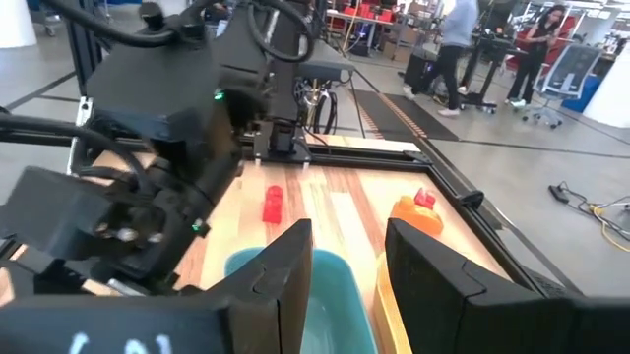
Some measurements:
What's the range from the camera to pixel [612, 268] in metres? Answer in a sentence.
=> The camera is 2.00m from pixel [612, 268].
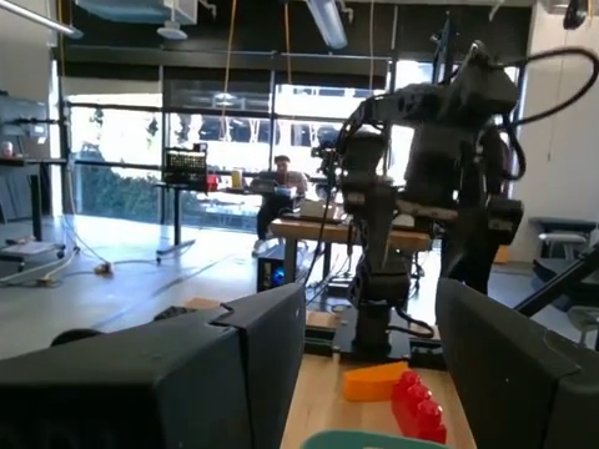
What's the range from the camera to pixel [514, 51] in metres? Answer in a sentence.
=> The camera is 4.27m from pixel [514, 51].
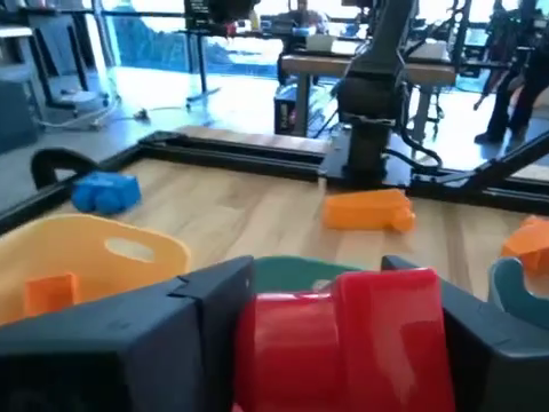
What's the range from the camera to pixel [352, 391] in metres? Answer in a sentence.
=> The camera is 0.06m from pixel [352, 391].
